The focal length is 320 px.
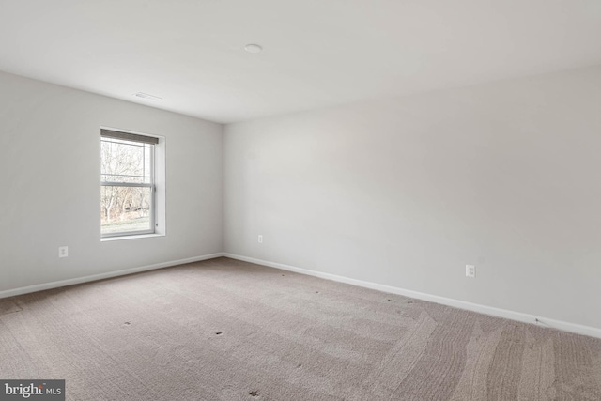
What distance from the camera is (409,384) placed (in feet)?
6.50

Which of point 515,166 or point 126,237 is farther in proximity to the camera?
point 126,237

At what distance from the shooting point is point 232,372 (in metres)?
2.08

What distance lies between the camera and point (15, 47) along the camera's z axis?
265cm

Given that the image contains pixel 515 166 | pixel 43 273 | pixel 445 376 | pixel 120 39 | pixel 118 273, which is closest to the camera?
pixel 445 376

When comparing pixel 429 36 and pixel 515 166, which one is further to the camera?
pixel 515 166

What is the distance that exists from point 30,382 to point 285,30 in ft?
9.26

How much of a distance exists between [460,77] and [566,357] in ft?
8.24

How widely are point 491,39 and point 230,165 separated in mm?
4132

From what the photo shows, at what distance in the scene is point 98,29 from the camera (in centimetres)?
232

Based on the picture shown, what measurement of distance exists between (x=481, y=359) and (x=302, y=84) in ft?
9.66

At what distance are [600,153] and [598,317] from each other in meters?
1.41

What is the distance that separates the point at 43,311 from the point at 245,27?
315 cm

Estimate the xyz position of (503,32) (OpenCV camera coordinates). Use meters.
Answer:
(1.45, -1.20, 2.25)

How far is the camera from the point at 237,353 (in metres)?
2.32

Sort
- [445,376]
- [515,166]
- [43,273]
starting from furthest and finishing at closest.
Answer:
[43,273] → [515,166] → [445,376]

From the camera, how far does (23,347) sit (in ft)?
7.66

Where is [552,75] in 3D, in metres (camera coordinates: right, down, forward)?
(2.31, -1.14, 2.90)

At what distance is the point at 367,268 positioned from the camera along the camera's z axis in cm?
400

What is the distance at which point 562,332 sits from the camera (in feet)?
9.07

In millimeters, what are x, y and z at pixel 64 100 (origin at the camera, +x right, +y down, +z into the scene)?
(-2751, -1160, 3691)

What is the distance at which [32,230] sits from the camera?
3.50 meters

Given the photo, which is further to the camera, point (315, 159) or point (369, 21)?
point (315, 159)
